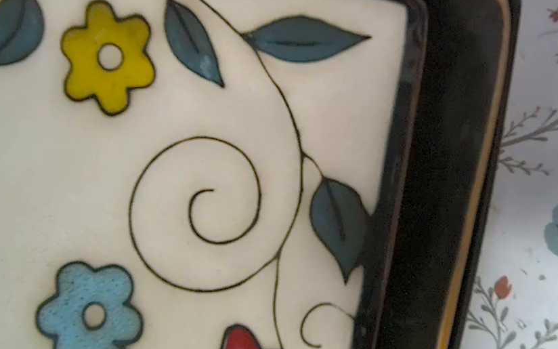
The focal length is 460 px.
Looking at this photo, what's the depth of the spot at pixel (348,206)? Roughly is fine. 139 mm.
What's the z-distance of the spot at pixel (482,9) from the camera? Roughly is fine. 130 mm.
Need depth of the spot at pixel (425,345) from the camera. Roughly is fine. 130 mm.
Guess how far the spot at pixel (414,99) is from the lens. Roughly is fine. 137 mm.
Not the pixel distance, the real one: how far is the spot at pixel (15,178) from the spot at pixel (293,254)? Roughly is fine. 96 mm.
